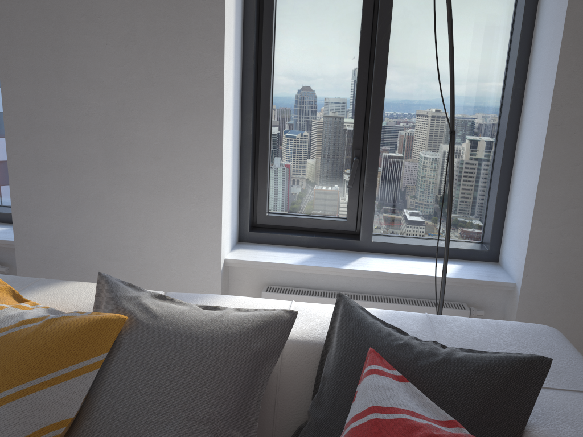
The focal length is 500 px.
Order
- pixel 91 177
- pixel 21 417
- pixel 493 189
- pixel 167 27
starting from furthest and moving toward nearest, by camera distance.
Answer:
pixel 493 189, pixel 91 177, pixel 167 27, pixel 21 417

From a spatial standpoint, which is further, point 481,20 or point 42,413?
point 481,20

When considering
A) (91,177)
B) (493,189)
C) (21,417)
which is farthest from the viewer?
(493,189)

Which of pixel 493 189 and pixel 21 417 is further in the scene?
pixel 493 189

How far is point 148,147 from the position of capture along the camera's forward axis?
220 centimetres

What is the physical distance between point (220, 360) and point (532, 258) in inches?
59.2

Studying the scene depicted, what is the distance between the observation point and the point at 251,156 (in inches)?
99.0

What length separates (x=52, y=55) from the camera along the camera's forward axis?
215 centimetres

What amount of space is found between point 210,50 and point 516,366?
1637mm

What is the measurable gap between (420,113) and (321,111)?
486 millimetres

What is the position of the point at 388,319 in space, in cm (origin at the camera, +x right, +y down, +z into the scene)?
(28, 29, 147)

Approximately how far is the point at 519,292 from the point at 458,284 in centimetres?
25

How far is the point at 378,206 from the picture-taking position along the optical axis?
2604 millimetres

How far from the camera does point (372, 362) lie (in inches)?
42.1

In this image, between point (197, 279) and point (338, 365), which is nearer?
point (338, 365)

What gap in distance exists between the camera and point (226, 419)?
3.79ft

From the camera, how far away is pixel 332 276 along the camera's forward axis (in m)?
2.39

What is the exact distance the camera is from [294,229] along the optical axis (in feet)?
8.74

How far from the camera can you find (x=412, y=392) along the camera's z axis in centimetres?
100

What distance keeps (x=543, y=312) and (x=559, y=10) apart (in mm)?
1223

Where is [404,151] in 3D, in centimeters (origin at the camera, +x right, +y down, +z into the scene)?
(57, -33, 252)

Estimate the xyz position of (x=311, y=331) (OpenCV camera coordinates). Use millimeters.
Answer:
(55, 310, 1384)

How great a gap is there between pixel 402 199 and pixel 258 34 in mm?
1086
